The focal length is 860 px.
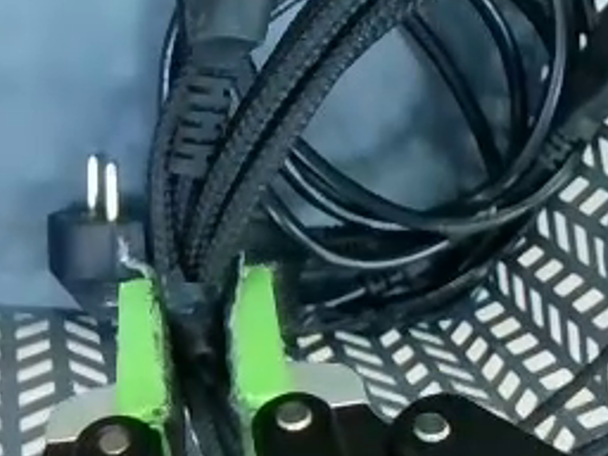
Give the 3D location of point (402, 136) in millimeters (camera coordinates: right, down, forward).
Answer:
(38, -34, 324)

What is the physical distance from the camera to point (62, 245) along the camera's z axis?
266 mm

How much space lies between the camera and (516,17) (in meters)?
0.303

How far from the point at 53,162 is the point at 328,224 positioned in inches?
3.84

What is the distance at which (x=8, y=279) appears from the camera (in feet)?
0.966

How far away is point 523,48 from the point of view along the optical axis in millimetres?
305

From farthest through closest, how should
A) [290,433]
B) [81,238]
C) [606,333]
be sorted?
[606,333], [81,238], [290,433]

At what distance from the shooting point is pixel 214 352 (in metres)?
0.146

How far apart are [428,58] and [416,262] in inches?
2.93

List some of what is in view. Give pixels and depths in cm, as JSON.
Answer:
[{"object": "small two-pin plug", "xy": [86, 236], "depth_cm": 26.5}]

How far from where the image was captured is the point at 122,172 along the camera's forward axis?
29.3cm

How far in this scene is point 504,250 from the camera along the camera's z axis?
32.5 centimetres

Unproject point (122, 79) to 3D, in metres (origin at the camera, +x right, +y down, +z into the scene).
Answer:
(-0.061, -0.049, 0.281)

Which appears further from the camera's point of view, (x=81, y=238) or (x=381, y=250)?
(x=381, y=250)

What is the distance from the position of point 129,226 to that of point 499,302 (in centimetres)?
14.8

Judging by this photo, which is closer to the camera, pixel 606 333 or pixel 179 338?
pixel 179 338

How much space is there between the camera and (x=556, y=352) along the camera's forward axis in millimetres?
304

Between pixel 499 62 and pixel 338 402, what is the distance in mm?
219
